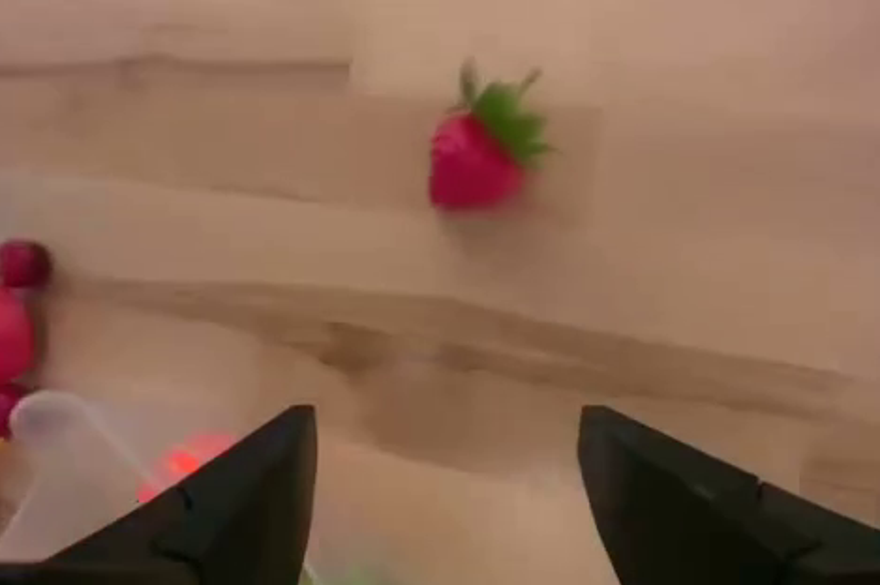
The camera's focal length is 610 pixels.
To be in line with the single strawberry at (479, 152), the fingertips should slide 1.3 cm right.
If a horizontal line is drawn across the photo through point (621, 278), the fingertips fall below it.
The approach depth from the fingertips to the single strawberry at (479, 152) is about 11.1 cm.
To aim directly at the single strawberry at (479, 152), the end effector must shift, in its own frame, up.
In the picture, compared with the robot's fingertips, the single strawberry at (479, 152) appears higher.
